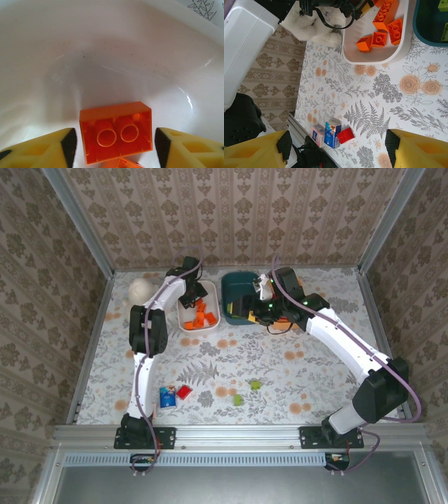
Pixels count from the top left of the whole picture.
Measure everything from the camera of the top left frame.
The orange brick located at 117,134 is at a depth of 9.2 centimeters.
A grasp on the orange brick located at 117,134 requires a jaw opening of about 4.7 centimeters.
